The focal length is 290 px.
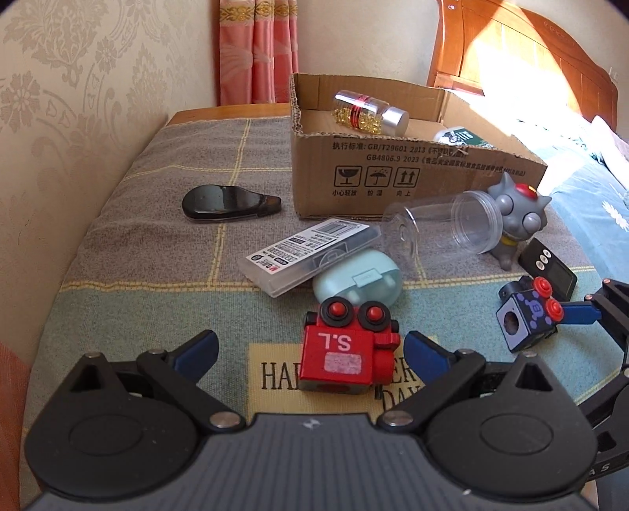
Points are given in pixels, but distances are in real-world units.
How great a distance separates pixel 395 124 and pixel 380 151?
0.14 meters

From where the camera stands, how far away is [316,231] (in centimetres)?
21.5

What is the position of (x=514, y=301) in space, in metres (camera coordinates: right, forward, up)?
(0.144, 0.170, -0.026)

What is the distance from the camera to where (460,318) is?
0.19 meters

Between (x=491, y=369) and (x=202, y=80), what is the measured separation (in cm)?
80.6

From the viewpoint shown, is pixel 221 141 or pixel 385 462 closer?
pixel 385 462

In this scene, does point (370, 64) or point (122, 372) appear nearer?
point (122, 372)

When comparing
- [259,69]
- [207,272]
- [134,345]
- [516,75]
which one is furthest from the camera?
[516,75]

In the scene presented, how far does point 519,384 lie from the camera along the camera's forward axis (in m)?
0.07

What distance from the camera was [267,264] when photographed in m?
0.18

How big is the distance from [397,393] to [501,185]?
0.620 ft

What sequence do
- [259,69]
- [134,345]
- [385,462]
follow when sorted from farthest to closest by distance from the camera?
[259,69], [134,345], [385,462]

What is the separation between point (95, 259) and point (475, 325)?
0.31 m

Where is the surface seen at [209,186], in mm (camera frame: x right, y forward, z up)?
(-94, 256, 73)

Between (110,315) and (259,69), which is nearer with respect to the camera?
(110,315)

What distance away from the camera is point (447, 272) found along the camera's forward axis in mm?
219

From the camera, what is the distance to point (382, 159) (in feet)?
0.67

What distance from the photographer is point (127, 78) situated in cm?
26.3

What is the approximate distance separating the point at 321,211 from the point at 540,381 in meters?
0.20

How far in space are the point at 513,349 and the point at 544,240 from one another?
175 millimetres

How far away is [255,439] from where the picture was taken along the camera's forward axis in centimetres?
5.4

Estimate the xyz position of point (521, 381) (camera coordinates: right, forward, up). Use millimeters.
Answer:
(68, 71, -38)

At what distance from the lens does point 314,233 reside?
21.2 cm
